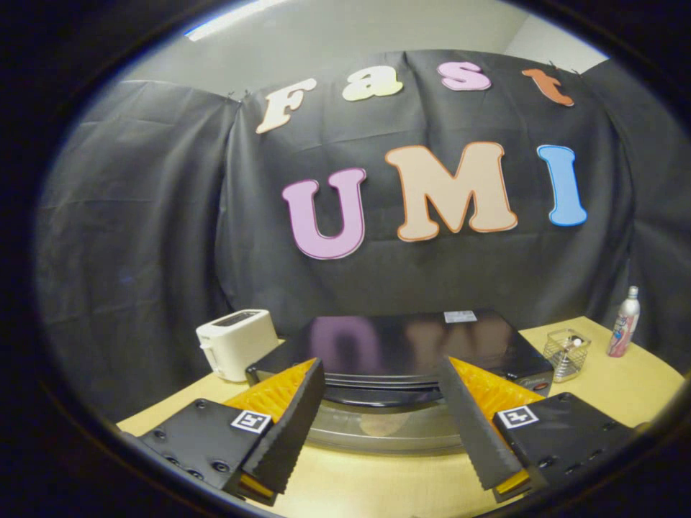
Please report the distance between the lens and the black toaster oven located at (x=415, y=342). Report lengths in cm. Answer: 25.9 cm
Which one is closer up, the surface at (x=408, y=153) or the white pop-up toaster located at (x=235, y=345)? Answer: the white pop-up toaster located at (x=235, y=345)
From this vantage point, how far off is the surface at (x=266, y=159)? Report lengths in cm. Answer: 79.5 cm
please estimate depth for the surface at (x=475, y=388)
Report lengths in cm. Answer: 8.5 cm
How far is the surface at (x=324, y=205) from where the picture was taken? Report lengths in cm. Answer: 72.1 cm
